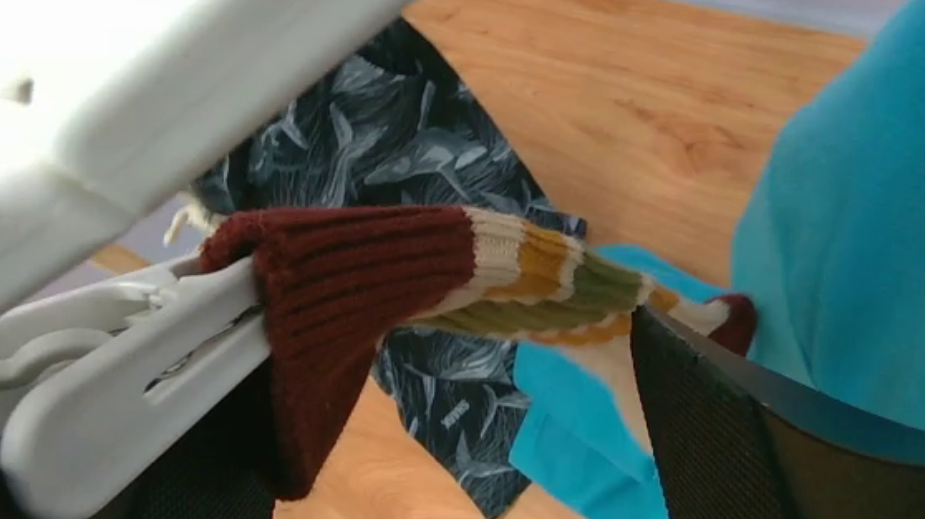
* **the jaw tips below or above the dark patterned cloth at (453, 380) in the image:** above
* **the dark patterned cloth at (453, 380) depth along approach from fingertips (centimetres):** 15.6
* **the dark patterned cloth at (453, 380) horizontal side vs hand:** left
